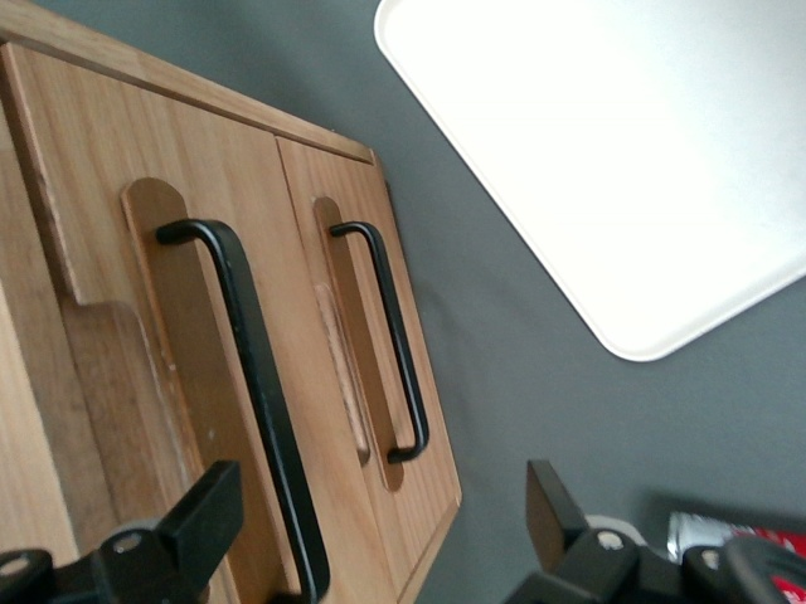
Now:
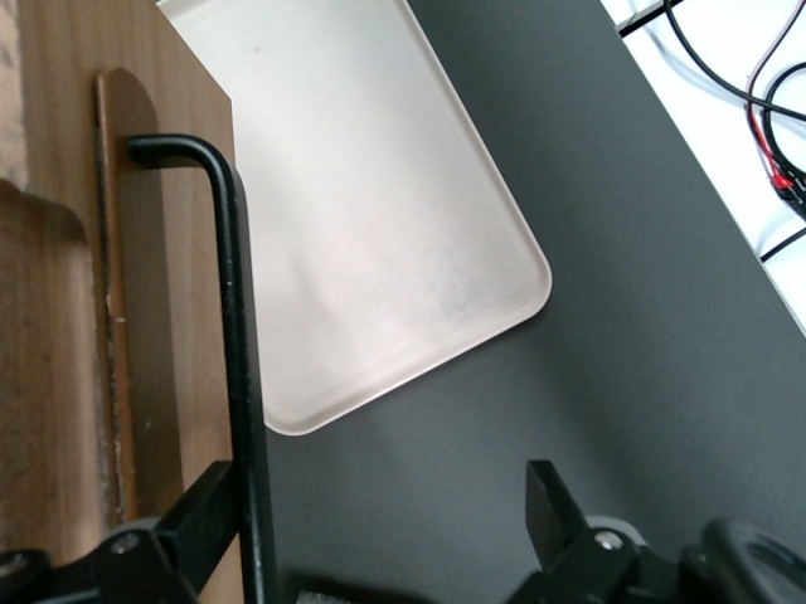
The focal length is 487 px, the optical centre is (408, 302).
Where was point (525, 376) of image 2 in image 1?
out of view
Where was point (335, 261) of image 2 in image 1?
[663, 172]
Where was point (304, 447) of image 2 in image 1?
[656, 371]
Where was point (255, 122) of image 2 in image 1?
[546, 43]
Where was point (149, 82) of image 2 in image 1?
moved
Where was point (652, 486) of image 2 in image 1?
out of view
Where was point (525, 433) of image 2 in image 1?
out of view
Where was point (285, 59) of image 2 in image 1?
out of view
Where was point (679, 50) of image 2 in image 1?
out of view
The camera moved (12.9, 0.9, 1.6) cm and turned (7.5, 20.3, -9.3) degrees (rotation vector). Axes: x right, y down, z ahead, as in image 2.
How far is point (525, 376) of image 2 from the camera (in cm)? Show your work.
Match in image 1: out of view, so can't triangulate
Estimated depth ≈ 41.8 cm
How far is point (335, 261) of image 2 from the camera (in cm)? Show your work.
Match in image 1: (663, 172)
Lens distortion: small
Corrected for the turn = (663, 172) rotated by (-7.5, -20.3, 9.3) degrees = (478, 273)
Disparity in x = 478 − 335 = 143 px
Pixels from centre = 478 − 408 = 70 px
Depth = (focal length × move right − pixels from centre × move ahead) ÷ disparity = (487 × 12.9 − 70 × 1.6) ÷ 143 = (6282.3 − 112) ÷ 143 = 6170.3 ÷ 143 = 43.1 cm
